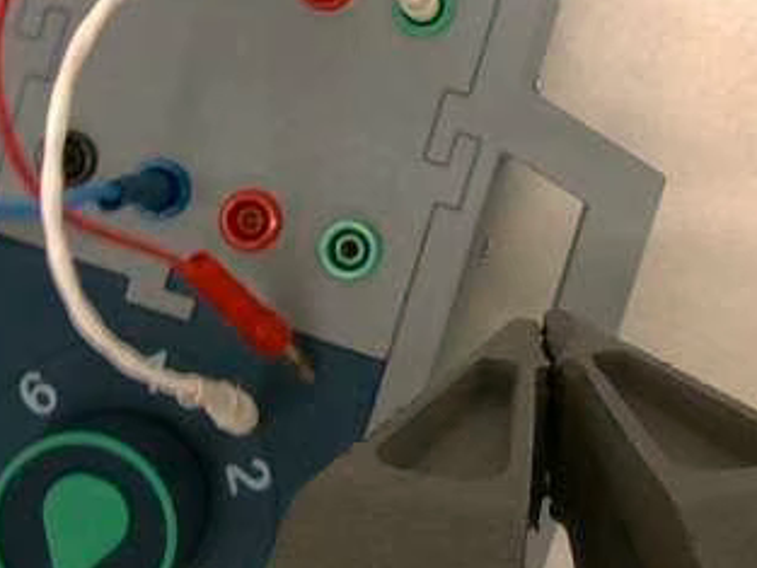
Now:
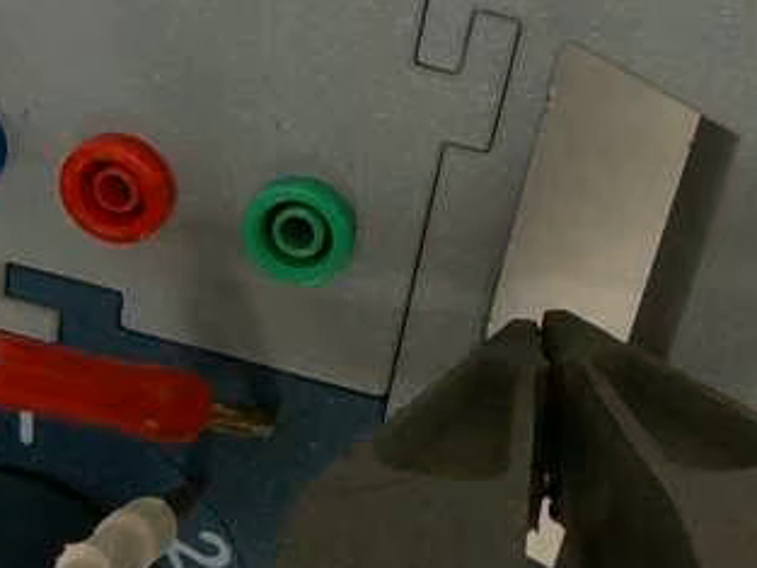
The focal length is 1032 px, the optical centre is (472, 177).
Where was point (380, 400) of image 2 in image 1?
[382, 363]
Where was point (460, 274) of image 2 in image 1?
[438, 280]
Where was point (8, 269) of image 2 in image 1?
[171, 270]
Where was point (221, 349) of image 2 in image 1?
[292, 323]
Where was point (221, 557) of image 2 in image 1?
[263, 480]
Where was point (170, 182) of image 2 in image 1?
[281, 217]
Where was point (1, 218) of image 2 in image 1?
[180, 234]
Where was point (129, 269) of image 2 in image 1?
[249, 268]
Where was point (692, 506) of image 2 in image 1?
on the gripper
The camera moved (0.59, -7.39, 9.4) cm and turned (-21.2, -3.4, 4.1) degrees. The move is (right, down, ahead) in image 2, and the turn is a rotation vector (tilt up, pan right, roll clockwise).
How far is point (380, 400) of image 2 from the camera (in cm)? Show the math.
In image 1: (382, 363)
Lens distortion: small
With the camera's turn undone = (382, 363) rotated by (21.2, 3.4, -4.1) degrees = (444, -19)
Shift in y = -19 − 400 = -419 px
Pixels from centre = -19 − 177 = -196 px
Depth = (focal length × move down − pixels from centre × move ahead) / shift = (1032 × (-7.39) − (-196) × 9.4) / (-419) = (-7626.48 − (-1842.4)) / (-419) = -5784.08 / (-419) = 13.8 cm
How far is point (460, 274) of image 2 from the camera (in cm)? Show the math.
In image 1: (438, 280)
Lens distortion: small
With the camera's turn undone = (438, 280) rotated by (21.2, 3.4, -4.1) degrees = (493, -109)
Shift in y = -109 − 274 = -383 px
Pixels from centre = -109 − 177 = -286 px
Depth = (focal length × move down − pixels from centre × move ahead) / shift = (1032 × (-7.39) − (-286) × 9.4) / (-383) = (-7626.48 − (-2688.4)) / (-383) = -4938.08 / (-383) = 12.9 cm
